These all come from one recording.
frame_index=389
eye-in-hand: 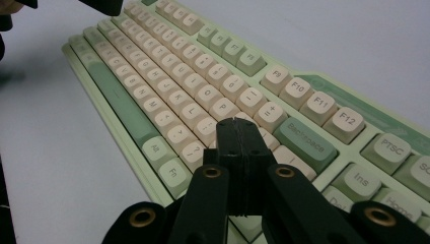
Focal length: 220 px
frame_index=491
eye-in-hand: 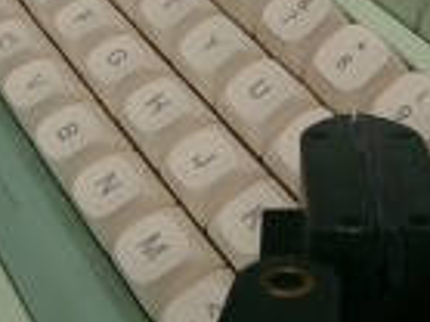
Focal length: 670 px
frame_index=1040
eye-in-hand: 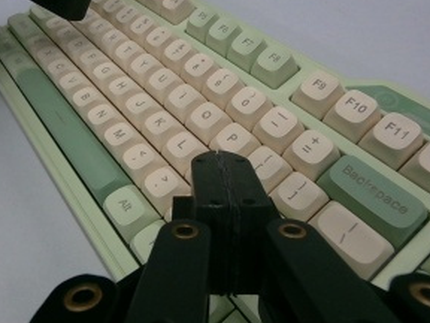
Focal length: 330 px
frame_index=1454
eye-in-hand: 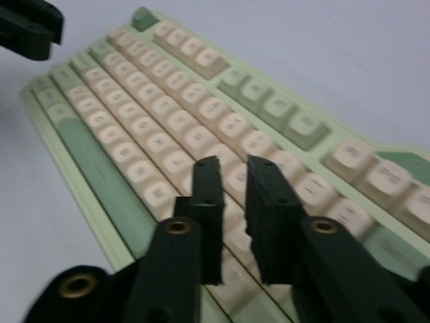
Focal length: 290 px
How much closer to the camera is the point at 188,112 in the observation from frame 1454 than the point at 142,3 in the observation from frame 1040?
3.5 centimetres
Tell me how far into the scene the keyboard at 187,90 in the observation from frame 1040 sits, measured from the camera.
16.8 centimetres
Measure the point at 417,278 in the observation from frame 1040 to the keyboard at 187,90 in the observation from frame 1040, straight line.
13.3 centimetres
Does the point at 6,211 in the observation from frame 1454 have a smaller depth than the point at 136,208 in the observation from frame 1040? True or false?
False
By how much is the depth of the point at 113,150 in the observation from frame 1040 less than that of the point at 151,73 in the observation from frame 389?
4.0 centimetres
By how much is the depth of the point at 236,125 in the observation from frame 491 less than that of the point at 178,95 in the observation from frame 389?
2.8 centimetres
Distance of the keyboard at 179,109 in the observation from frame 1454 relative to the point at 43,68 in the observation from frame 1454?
19.6 centimetres
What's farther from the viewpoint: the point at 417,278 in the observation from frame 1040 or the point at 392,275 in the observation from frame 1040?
The point at 392,275 in the observation from frame 1040
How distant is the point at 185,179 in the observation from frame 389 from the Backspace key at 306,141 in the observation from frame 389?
7.8 centimetres
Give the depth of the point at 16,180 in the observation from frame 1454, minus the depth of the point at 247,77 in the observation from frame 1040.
3.6 centimetres
